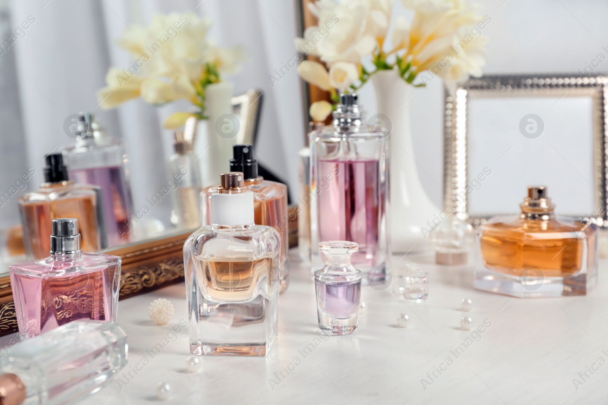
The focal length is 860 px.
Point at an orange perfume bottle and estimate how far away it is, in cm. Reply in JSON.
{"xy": [261, 201], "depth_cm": 52.9}
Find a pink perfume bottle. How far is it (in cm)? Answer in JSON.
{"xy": [351, 185], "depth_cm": 56.1}
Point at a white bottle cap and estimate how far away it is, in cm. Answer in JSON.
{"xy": [232, 202], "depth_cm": 44.5}
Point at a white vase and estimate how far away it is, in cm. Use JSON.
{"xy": [402, 167], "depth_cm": 64.7}
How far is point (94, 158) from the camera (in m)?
0.55
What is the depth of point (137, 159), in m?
0.57
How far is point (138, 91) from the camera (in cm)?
56.6
